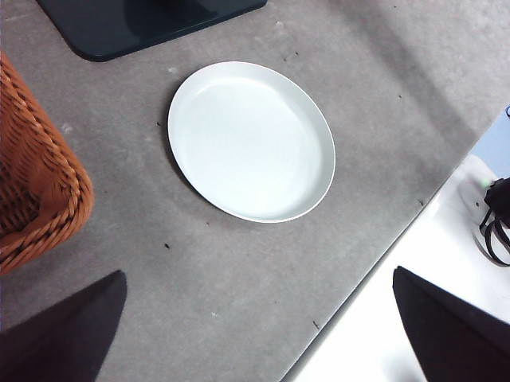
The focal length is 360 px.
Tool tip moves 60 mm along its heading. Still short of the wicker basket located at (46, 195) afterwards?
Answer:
yes
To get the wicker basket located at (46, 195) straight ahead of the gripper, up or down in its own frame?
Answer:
down
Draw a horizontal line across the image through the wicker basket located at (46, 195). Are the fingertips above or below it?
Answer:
below
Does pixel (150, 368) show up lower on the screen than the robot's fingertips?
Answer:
yes
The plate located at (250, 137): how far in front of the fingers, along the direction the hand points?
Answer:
about 283 mm
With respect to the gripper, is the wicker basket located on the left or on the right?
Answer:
left
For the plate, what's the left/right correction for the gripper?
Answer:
12 mm to the left
